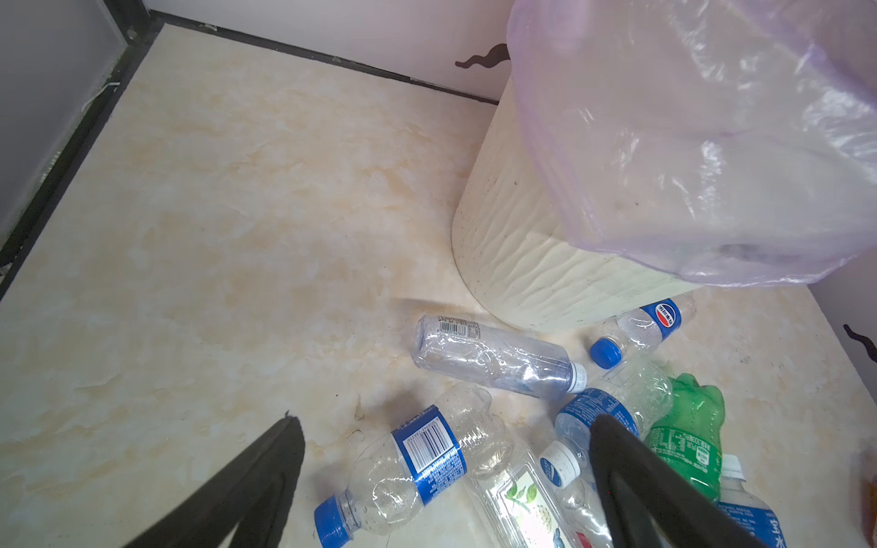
how far to strafe and how far to raise or lower to aim at the green bottle near (683, 438)
Measure in m. Answer: 0.252 m right; 0.210 m down
Going 0.32 m along the direction the fingers point: short of the green bottle near (683, 438) still? Reply YES or NO. Answer: NO
Along the gripper's forward direction, how far do the fingertips have left to the blue-capped bottle near (635, 332)? Measure in m. Answer: about 0.231 m
In which lateral direction, left or right, does the blue-capped bottle near (635, 332) sit relative to the gripper? Answer: right
